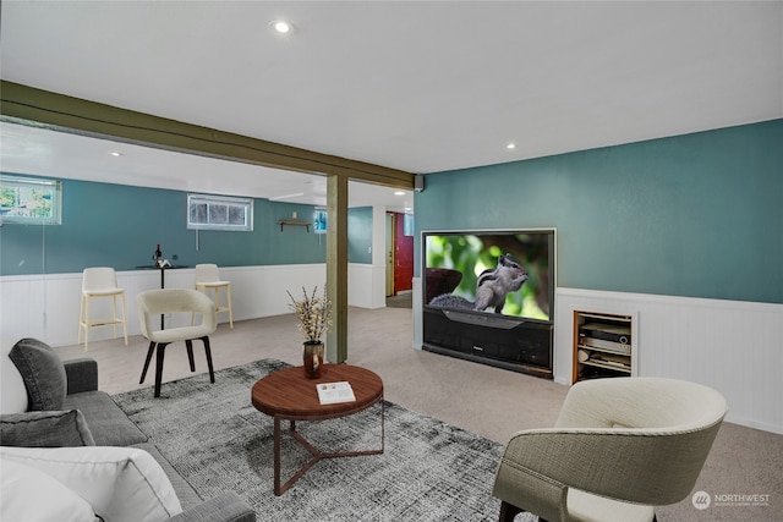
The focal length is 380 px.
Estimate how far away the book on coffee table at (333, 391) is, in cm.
223.0
